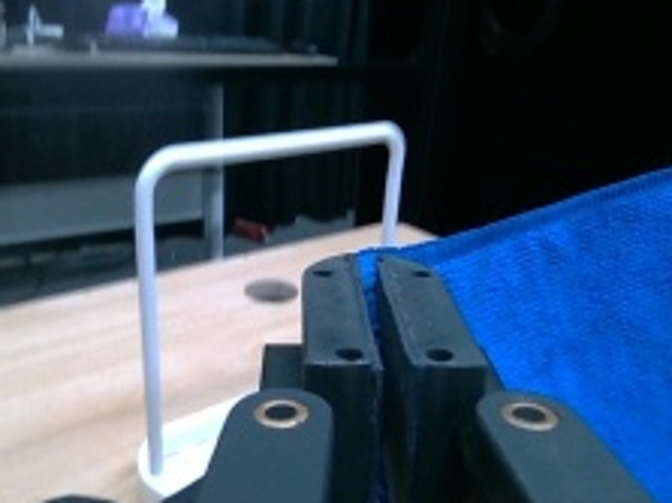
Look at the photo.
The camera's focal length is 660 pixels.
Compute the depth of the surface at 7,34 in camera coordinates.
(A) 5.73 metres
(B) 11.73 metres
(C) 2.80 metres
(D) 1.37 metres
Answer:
D
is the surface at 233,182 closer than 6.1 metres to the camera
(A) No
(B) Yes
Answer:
B
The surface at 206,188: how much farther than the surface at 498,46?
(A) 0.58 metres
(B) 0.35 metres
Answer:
B
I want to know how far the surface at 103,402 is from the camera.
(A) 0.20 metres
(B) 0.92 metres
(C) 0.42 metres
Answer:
C
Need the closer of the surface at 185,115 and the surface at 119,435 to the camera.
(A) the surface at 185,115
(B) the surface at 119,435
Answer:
B
